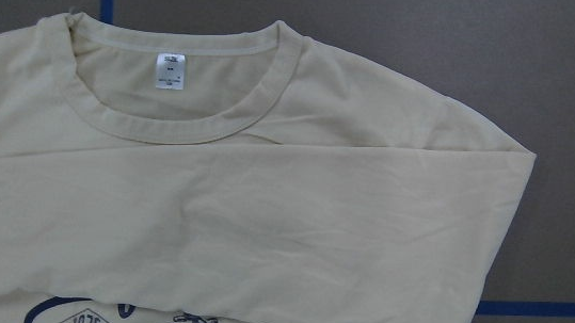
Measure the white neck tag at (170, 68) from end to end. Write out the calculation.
True span ≈ 2.6 cm
Edge pixels: (169, 89), (171, 54)
Span in pixels = √((171 - 169)² + (89 - 54)²) = 35 px
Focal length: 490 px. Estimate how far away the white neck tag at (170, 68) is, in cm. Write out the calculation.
Distance = focal length · true span / span in pixels = 490 · 2.6 / 35 = 36.4 cm
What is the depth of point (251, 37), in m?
0.363
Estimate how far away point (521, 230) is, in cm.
34.7
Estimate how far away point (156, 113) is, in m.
0.364
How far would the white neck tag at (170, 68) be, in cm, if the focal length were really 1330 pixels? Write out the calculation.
Distance = focal length · true span / span in pixels = 1330 · 2.6 / 35 = 98.8 cm
